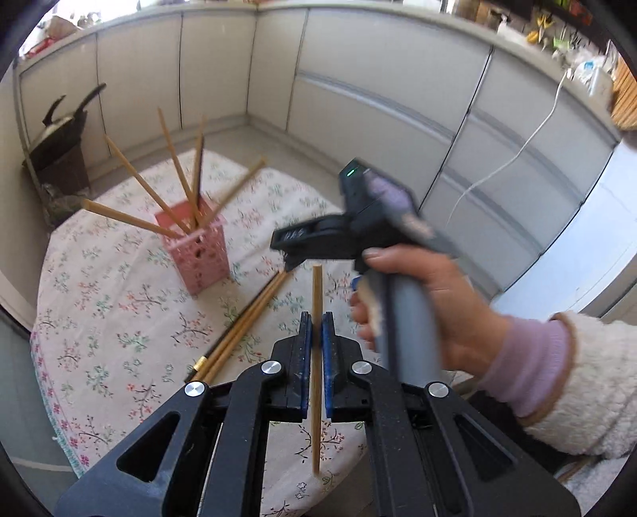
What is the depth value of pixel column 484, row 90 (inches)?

16.7 in

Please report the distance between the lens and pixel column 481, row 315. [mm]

135 mm

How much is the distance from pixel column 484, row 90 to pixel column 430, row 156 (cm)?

29.2 cm

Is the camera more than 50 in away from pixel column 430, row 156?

no

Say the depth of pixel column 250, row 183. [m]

0.470 m

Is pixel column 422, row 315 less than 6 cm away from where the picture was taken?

no

